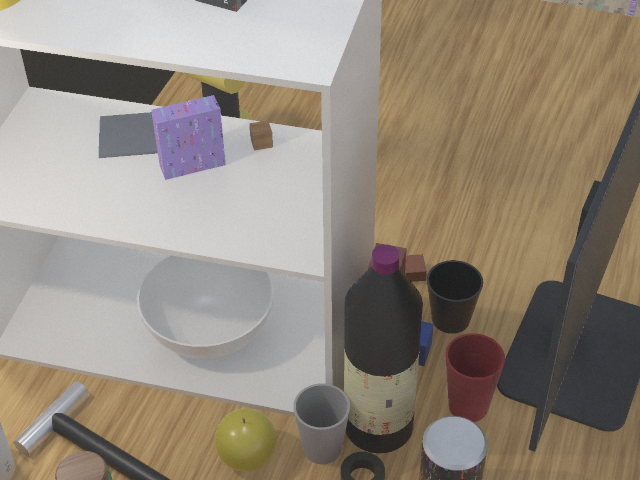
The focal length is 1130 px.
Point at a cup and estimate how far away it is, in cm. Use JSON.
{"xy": [321, 413], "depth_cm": 140.3}
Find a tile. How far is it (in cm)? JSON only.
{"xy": [126, 135], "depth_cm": 141.5}
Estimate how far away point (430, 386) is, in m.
1.479
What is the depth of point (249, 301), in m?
1.550
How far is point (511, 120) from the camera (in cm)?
186.0
